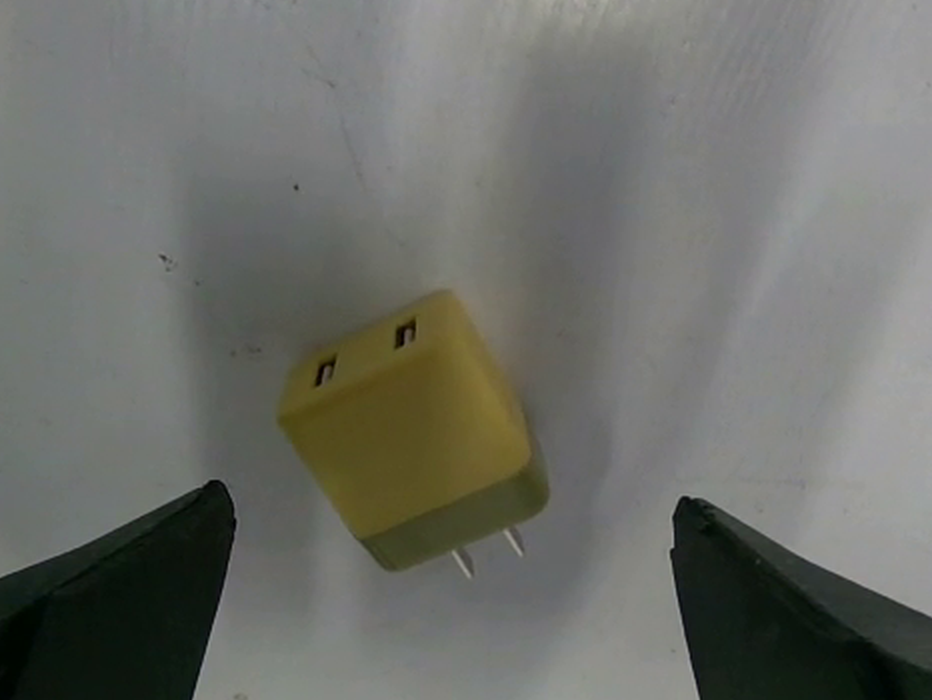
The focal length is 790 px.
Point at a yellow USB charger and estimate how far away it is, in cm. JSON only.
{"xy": [401, 413], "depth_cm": 14.6}
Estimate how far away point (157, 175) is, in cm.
14.4
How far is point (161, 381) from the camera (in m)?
0.167
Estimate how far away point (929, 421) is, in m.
0.189
